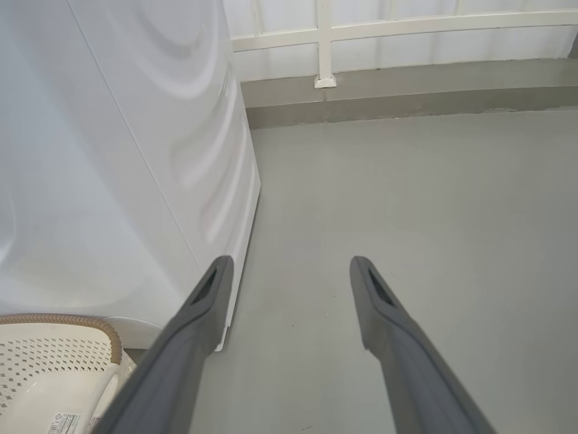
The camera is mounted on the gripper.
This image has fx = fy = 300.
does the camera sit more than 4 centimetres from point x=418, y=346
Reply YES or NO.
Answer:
YES
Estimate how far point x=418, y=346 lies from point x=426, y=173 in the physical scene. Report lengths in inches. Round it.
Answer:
28 inches
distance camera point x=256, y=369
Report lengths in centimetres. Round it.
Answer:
43 centimetres
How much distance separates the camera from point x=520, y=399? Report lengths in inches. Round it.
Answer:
14 inches
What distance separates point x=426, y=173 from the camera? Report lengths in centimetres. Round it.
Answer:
71 centimetres
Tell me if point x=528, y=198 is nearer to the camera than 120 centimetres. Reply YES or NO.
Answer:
YES
